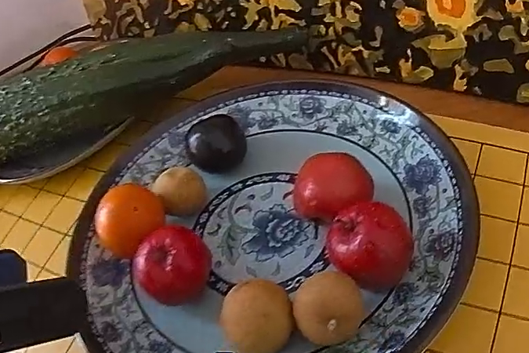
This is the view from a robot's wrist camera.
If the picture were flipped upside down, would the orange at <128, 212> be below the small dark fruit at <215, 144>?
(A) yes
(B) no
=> B
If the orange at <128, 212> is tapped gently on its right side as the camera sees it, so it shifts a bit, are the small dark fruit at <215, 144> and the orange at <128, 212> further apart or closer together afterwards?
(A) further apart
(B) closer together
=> A
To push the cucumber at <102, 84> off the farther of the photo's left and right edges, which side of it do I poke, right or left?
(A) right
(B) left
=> B
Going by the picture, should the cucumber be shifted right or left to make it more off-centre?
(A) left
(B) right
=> A
